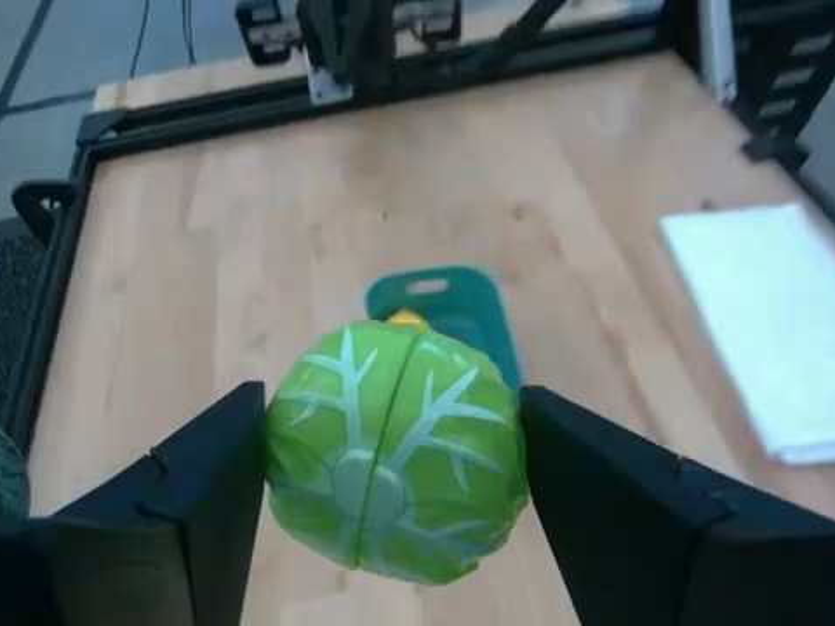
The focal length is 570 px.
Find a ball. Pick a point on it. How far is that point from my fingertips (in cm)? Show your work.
Where the fingertips would meet: at (406, 417), depth ≈ 11.0 cm
Ball: at (397, 486), depth ≈ 9.0 cm
Forward = object depth - fingertip depth = 9.0 - 11.0 = -2.0 cm
Right of the fingertips ≈ -0.3 cm
Down from the fingertips ≈ 0.8 cm
Total distance = √(forward² + right² + down²) = √((-2.0)² + (-0.3)² + 0.8²) = 2.2 cm
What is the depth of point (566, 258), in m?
0.520
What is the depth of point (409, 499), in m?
0.091
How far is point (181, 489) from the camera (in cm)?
6.7
